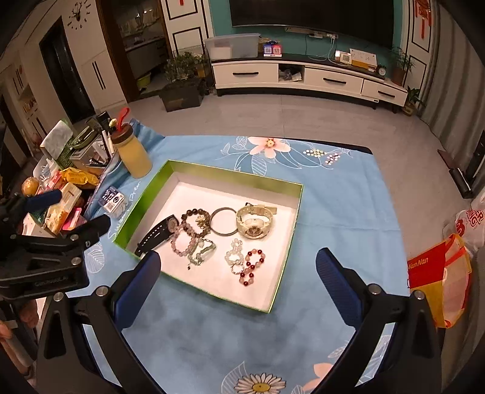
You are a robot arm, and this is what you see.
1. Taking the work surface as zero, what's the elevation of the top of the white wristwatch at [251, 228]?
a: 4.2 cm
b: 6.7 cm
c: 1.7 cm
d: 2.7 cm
a
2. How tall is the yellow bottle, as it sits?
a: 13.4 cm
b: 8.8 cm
a
